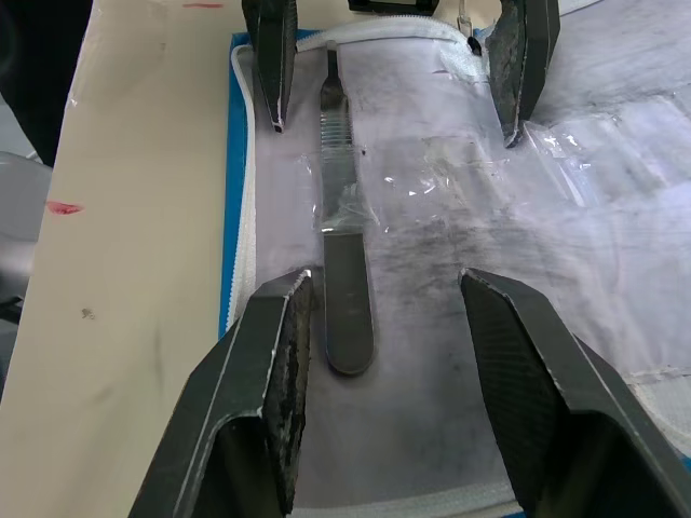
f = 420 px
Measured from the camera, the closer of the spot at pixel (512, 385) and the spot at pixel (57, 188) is the spot at pixel (512, 385).
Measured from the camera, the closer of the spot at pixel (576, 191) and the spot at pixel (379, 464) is the spot at pixel (379, 464).
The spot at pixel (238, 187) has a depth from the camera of 12.3 cm.
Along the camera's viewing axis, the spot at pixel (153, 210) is 12.2 cm out.
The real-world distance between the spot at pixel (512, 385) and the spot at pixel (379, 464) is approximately 3.3 cm.
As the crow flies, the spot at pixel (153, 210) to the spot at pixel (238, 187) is 2.5 cm.
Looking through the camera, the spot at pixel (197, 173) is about 12.9 cm away.
